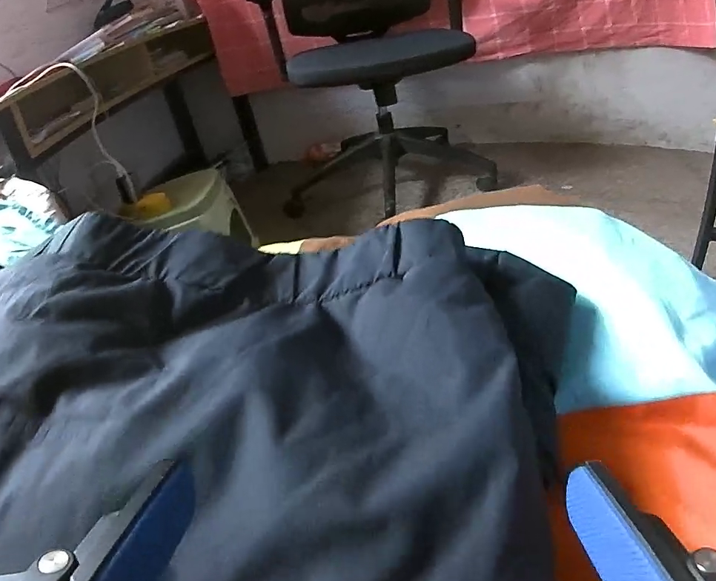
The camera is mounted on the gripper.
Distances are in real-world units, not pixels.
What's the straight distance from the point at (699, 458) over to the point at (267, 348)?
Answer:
Roughly 0.7 feet.
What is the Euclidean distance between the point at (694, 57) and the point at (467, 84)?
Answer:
Roughly 2.9 feet in a straight line.
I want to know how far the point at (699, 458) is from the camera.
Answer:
It's 0.6 feet away.
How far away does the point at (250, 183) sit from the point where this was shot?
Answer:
Estimated at 5.8 feet.
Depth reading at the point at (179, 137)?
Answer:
About 5.8 feet from the camera.
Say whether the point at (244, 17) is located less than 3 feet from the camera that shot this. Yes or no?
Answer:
No.
